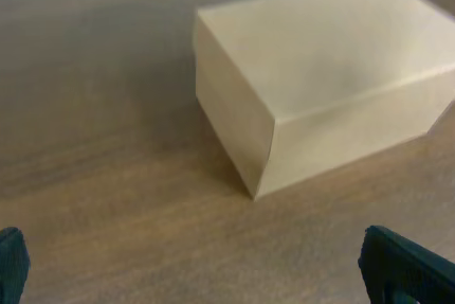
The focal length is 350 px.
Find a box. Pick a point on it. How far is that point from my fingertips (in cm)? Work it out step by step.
Where the fingertips would meet: pixel (194, 244), depth ~ 9.5 cm
Box: pixel (338, 63), depth ~ 24.1 cm
Ahead = object depth - fingertip depth = 24.1 - 9.5 = 14.6 cm
Right of the fingertips ~ 9.9 cm
Down from the fingertips ~ -7.5 cm
Straight-line distance = sqrt(ahead**2 + right**2 + down**2) = sqrt(14.6**2 + 9.9**2 + (-7.5)**2) = 19.2 cm
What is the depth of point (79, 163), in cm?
30.6
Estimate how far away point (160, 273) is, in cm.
24.4
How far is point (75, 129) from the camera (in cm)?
33.3
